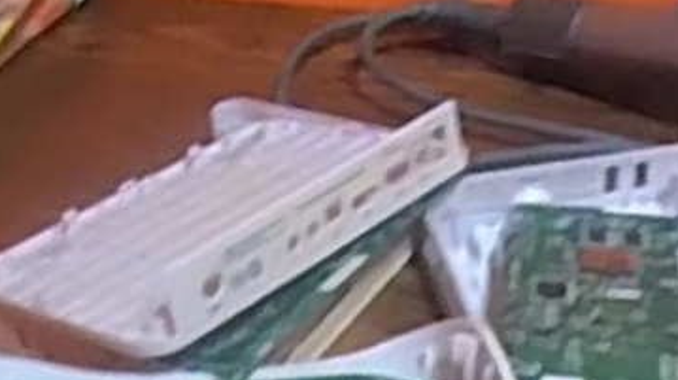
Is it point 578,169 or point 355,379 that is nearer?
point 355,379

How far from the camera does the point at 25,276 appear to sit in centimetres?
48.7

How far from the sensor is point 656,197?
0.551 metres

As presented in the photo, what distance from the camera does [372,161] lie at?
49.6cm

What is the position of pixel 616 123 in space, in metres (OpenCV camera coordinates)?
(0.121, -0.029, 0.617)

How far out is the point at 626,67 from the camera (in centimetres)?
62.2

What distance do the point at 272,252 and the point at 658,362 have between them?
12.7 centimetres

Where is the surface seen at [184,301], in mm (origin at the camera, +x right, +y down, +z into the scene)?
(-49, 35, 433)

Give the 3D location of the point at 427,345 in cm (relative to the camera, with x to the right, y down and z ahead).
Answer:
(2.8, 4.9, 43.5)

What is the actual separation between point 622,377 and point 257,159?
20.1cm

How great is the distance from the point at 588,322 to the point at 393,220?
0.085 meters

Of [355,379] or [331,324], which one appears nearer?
[355,379]

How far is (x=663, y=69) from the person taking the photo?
61.7 centimetres

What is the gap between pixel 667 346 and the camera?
1.431ft

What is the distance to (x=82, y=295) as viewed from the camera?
1.545 ft

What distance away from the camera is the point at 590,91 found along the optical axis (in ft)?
2.060

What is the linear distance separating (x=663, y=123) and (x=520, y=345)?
213 millimetres

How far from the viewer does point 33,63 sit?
0.706 metres

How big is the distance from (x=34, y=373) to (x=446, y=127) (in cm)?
18.2

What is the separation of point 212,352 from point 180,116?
257 mm
